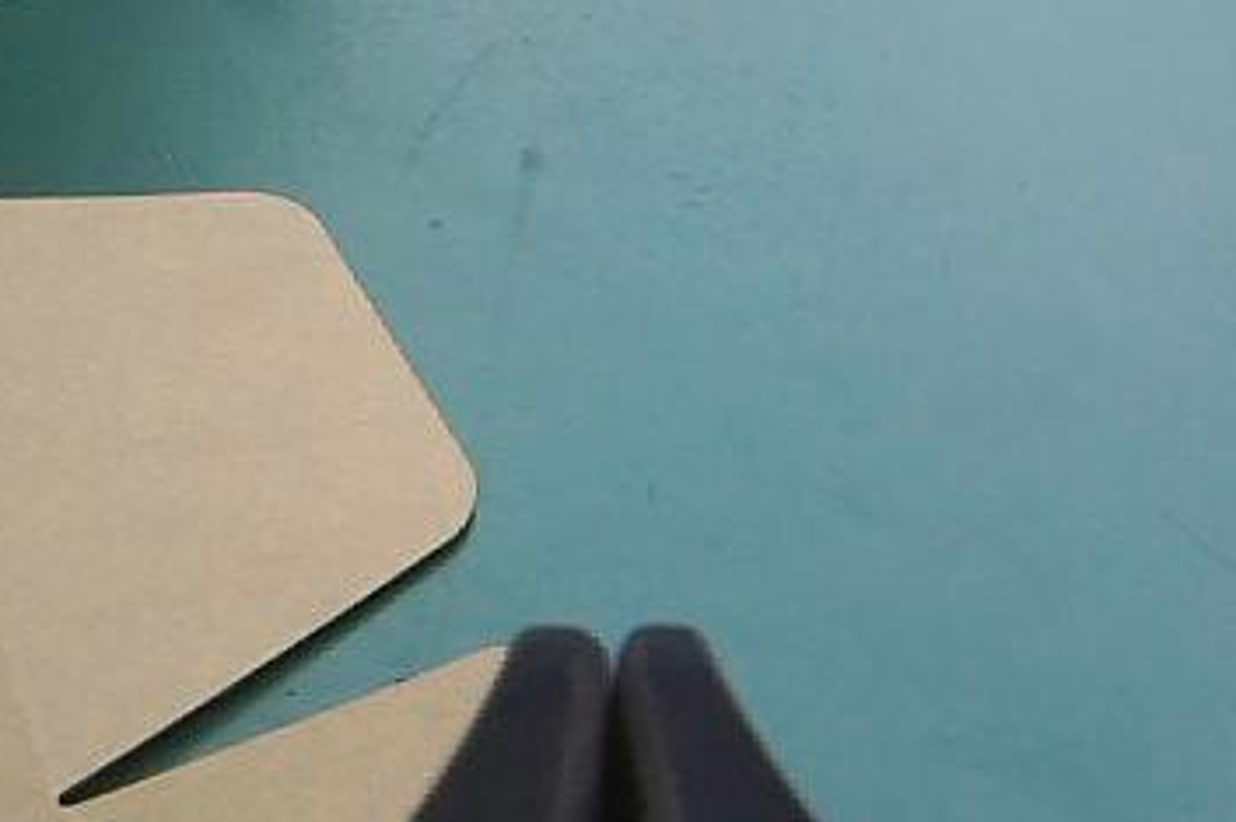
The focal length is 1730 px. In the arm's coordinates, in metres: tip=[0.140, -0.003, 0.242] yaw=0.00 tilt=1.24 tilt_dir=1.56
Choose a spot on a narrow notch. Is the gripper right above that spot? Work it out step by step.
Narrow notch: at (176, 746)
Going straight down, the gripper lands: below the image
Offset right in the image: about -0.070 m
Offset up in the image: about 0.114 m
Image right, in the arm's axes = (cos(yaw), sin(yaw)) = (cos(0.00), sin(0.00)) = (1.000, 0.000)
Image up, in the arm's axes = (-sin(yaw), cos(yaw)) = (0.000, 1.000)
Move = offset right * image right + offset up * image up = -0.070 * (1.000, 0.000) + 0.114 * (0.000, 1.000) = (-0.070, 0.114) m
Goal = tip + move = (0.140, -0.003) + (-0.070, 0.114) = (0.070, 0.111) m
Distance to move = sqrt((-0.070)^2 + 0.114^2) = 0.134 m
Lined up (within 0.02 m)? 0.134 >= 0.02, so no
